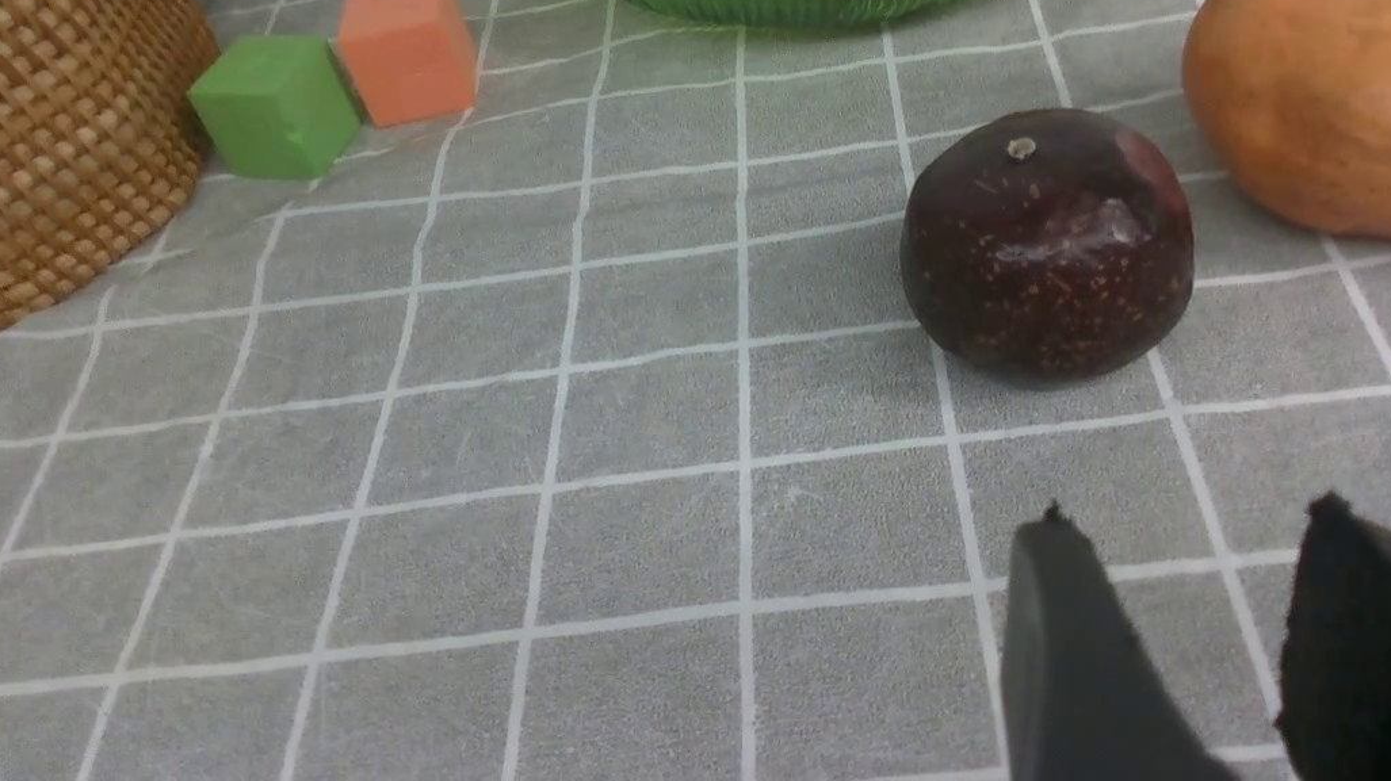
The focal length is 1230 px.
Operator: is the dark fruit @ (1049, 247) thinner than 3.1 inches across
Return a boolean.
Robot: True
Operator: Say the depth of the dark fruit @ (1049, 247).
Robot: 25.5 centimeters
